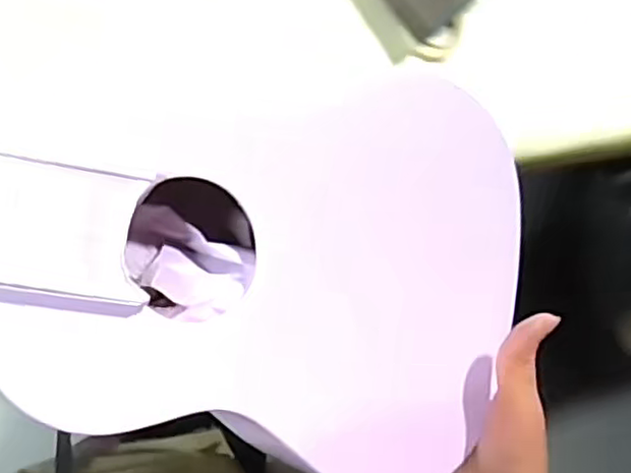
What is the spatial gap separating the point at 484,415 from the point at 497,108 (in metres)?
0.319

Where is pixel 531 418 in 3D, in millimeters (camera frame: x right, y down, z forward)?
(111, 95, 342)

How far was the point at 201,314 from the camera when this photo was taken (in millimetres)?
286

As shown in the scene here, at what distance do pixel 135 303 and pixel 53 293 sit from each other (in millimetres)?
31

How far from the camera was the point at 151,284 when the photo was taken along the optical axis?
28.1 cm

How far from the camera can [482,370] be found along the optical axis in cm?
35.8

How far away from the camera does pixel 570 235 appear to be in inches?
46.37

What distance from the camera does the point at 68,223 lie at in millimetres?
247

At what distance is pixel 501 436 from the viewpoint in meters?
0.345

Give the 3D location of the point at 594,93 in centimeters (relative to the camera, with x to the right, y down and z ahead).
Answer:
(22.9, -11.3, 59.6)

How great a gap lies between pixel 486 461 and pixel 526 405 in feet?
0.123

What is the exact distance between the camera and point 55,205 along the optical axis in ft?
0.808

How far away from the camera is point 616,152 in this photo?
0.594 m

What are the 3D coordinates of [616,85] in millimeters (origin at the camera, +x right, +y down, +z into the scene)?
(246, -118, 597)

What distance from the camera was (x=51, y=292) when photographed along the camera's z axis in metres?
0.244

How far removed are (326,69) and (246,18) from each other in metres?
0.070
